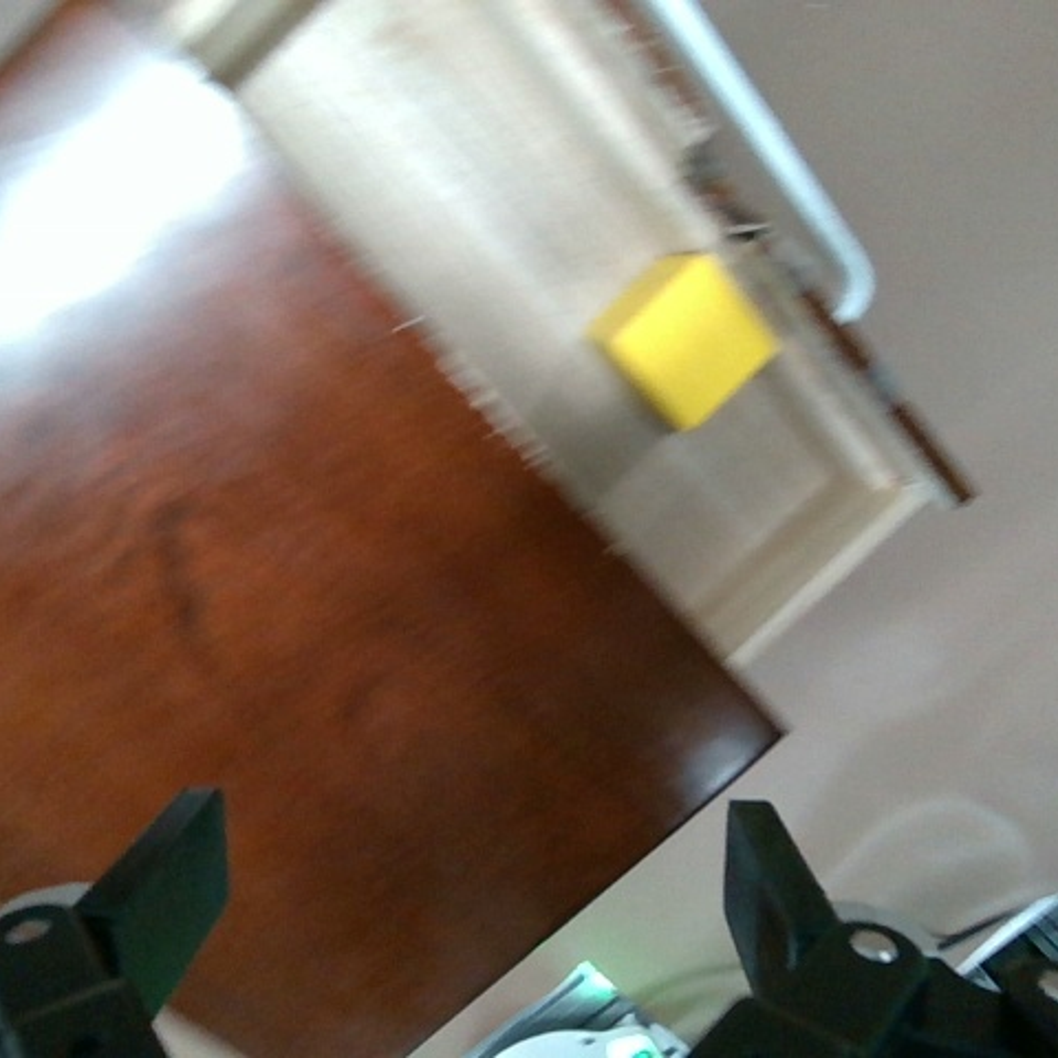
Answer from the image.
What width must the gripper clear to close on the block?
roughly 55 millimeters
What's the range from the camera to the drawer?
roughly 354 millimeters
